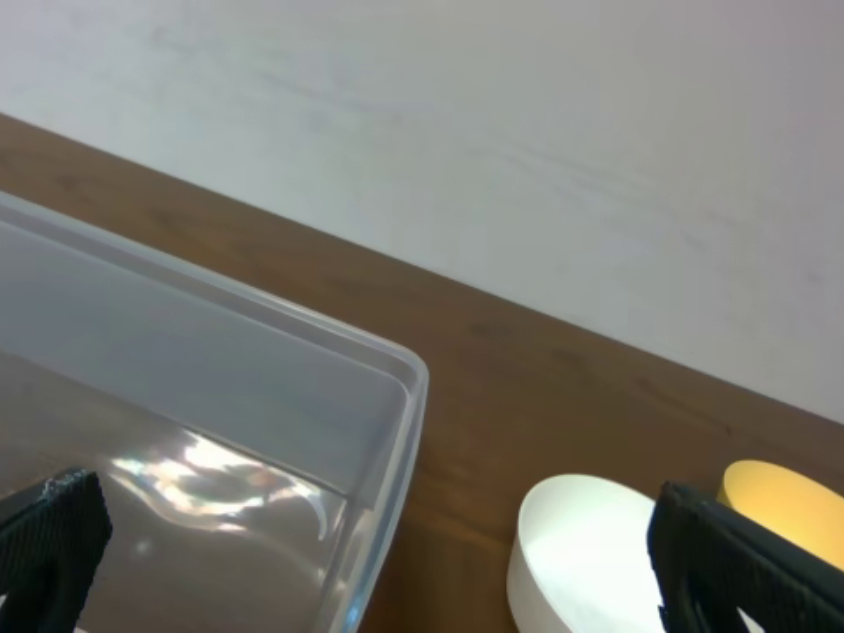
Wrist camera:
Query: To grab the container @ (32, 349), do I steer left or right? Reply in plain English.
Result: With the gripper as reference, the container @ (32, 349) sits to the left.
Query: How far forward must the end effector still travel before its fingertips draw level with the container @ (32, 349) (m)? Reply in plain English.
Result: The forward offset of the container @ (32, 349) from the gripper's fingertips along the tool axis is 0.234 meters.
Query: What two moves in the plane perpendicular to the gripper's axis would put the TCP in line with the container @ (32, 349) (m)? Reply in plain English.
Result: The in-plane displacement from the gripper axis to the container @ (32, 349) amounts to 0.208 meters left and 0.092 meters down.
